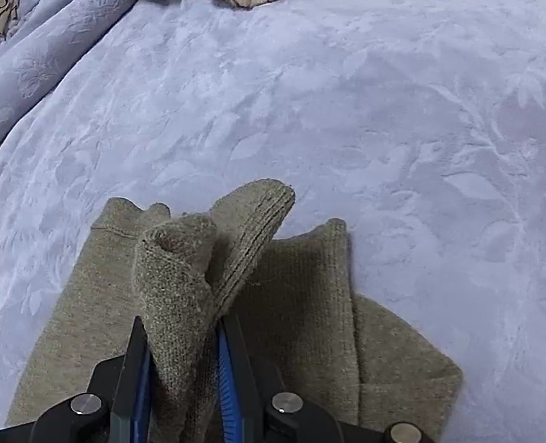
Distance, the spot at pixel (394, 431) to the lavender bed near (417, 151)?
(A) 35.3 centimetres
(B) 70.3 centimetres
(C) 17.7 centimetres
(C) 17.7 centimetres
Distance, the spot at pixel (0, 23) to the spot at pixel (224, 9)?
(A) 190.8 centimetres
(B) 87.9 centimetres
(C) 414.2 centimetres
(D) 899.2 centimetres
(B) 87.9 centimetres
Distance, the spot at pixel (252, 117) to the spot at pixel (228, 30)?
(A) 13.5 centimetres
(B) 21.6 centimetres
(A) 13.5 centimetres
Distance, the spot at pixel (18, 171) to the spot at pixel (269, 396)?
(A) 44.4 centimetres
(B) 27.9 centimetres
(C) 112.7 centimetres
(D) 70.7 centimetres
(A) 44.4 centimetres
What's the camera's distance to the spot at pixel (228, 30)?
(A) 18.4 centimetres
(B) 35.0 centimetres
(B) 35.0 centimetres
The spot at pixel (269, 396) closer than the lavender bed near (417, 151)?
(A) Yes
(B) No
(A) Yes
